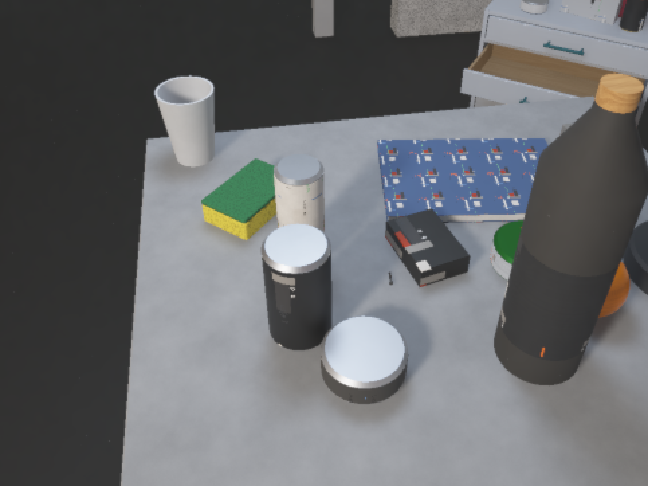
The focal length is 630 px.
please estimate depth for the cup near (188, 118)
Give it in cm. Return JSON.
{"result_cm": 82.8}

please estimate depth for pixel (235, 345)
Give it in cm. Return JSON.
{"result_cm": 66.8}

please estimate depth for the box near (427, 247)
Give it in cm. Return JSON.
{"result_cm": 72.8}

